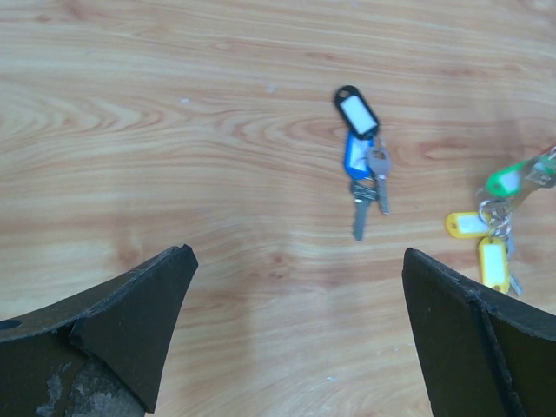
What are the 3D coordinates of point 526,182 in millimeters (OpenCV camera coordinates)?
(192, -21, 280)

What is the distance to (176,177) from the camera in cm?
24.9

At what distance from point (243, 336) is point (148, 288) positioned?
0.135 metres

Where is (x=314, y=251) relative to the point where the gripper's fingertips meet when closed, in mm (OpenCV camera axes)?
(19, 11, 112)

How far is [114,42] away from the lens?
0.262 meters

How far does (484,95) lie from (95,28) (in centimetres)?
33.4

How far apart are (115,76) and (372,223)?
20.6 cm

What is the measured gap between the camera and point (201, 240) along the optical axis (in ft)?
0.797

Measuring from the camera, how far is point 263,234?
255 mm

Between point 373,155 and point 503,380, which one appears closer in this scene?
point 503,380

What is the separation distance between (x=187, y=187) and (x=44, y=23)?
0.143 metres

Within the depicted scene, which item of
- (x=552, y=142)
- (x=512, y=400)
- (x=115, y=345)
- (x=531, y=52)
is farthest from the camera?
(x=531, y=52)

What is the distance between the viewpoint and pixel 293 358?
0.783 ft

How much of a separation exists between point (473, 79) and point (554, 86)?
11.1 cm

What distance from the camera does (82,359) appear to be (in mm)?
79

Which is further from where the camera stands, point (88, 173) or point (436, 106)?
point (436, 106)

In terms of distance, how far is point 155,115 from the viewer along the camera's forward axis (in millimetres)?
257

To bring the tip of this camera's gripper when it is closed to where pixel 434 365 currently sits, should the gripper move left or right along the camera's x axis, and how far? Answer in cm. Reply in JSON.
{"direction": "right", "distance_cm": 4.1}

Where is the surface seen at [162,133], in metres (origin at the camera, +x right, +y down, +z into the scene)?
(-0.077, -0.050, 0.255)

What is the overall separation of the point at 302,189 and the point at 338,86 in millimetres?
97

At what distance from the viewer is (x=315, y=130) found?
28.7 centimetres

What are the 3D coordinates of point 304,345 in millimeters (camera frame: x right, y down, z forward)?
(17, 89, 243)

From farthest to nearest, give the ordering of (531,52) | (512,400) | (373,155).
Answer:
(531,52)
(373,155)
(512,400)

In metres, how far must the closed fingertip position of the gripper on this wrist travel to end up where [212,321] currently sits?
0.107

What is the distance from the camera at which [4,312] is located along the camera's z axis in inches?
8.08

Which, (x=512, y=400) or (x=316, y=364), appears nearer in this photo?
(x=512, y=400)

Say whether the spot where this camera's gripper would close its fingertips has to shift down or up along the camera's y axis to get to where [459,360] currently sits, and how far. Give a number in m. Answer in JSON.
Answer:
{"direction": "down", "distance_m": 0.021}
